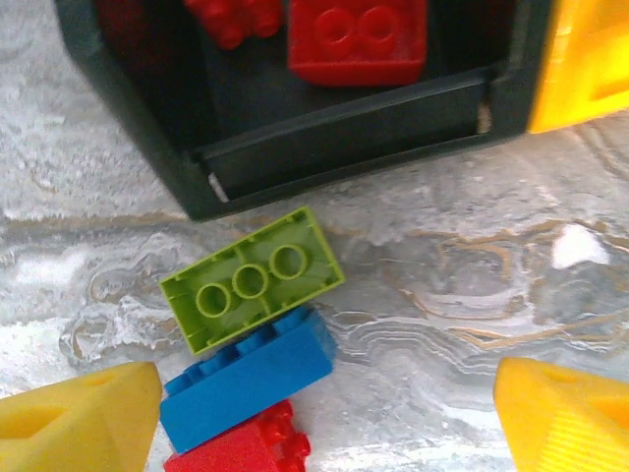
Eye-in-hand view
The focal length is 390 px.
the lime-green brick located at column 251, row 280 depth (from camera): 14.8 centimetres
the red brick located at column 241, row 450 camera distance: 13.3 centimetres
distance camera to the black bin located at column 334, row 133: 12.3 centimetres
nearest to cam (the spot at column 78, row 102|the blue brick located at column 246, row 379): The blue brick located at column 246, row 379
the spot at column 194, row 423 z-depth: 13.5 centimetres
